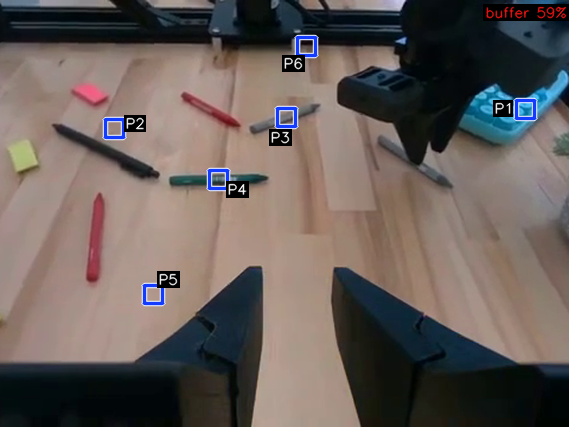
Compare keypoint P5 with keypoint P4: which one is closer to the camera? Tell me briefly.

Keypoint P5.

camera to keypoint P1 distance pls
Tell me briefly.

Roughly 40.2 centimeters from the viewpoint.

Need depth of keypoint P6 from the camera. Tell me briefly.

53.3 centimeters, roughly.

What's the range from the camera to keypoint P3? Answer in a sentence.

That's 41.6 centimeters.

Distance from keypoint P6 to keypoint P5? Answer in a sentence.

They're about 40.8 centimeters apart.

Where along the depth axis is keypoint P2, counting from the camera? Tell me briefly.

39.4 centimeters.

